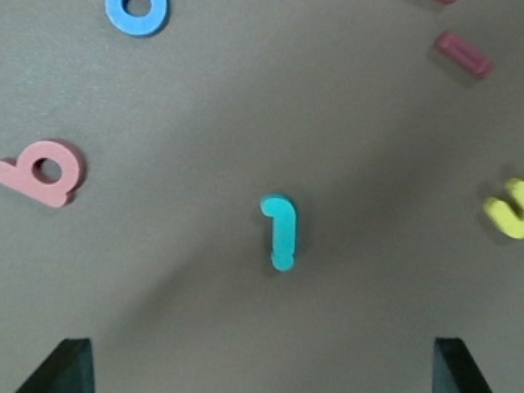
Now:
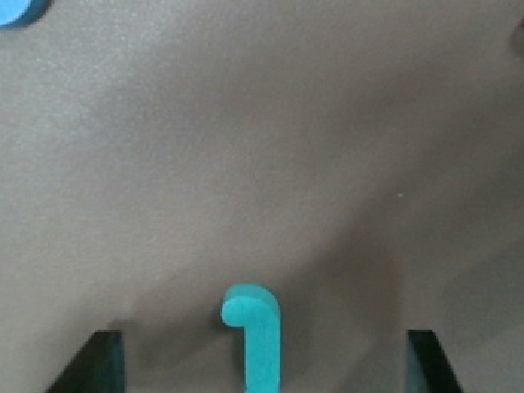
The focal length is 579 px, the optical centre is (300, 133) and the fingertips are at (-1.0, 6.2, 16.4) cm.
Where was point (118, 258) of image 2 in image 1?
[199, 176]
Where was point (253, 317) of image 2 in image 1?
[280, 212]
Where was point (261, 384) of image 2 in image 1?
[282, 253]
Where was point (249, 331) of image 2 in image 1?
[276, 219]
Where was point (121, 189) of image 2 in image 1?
[202, 134]
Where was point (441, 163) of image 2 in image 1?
[387, 123]
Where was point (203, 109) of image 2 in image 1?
[253, 87]
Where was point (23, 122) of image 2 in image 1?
[145, 92]
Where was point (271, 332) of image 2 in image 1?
[290, 219]
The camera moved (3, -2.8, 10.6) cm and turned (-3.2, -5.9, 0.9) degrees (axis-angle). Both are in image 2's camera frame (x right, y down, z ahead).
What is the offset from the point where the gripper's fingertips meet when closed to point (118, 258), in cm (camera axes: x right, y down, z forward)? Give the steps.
Match in image 1: (199, 176)
Lens distortion: small
Without the rotation = (199, 176) rotated by (3.2, 5.9, -0.9) degrees = (260, 144)
Shift in x = 260 − 118 = 142 px
Pixels from centre = 260 − 300 = -40 px
Depth = (focal length × move right − pixels from centre × move ahead) / shift = (579 × 3 − (-40) × 10.6) / 142 = (1737 − (-424)) / 142 = 2161 / 142 = 15.2 cm
Right of the camera = (x − centre x) × depth / focal length = (118 − 300) × 15.2 / 579 = -4.8 cm
Down from the camera = (y − centre y) × depth / focal length = (258 − 133) × 15.2 / 579 = 3.3 cm
Offset = (right, down, depth) − fingertips = (-4.8, 3.3, 15.2) − (-1.0, 6.2, 16.4) = (-3.8, -2.9, -1.2) cm
Would closing now pinch that exact spot? no
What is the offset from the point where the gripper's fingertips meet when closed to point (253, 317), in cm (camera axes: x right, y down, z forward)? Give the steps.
Match in image 1: (280, 212)
Lens distortion: small
Without the rotation = (280, 212) rotated by (3.2, 5.9, -0.9) degrees = (341, 179)
Shift in y = 179 − 317 = -138 px
Pixels from centre = 179 − 133 = 46 px
Depth = (focal length × move down − pixels from centre × move ahead) / shift = (579 × (-2.8) − 46 × 10.6) / (-138) = (-1621.2 − 487.6) / (-138) = -2108.8 / (-138) = 15.3 cm
Right of the camera = (x − centre x) × depth / focal length = (253 − 300) × 15.3 / 579 = -1.2 cm
Down from the camera = (y − centre y) × depth / focal length = (317 − 133) × 15.3 / 579 = 4.9 cm
Offset = (right, down, depth) − fingertips = (-1.2, 4.9, 15.3) − (-1.0, 6.2, 16.4) = (-0.2, -1.3, -1.1) cm
Would closing now pinch that exact spot? maybe
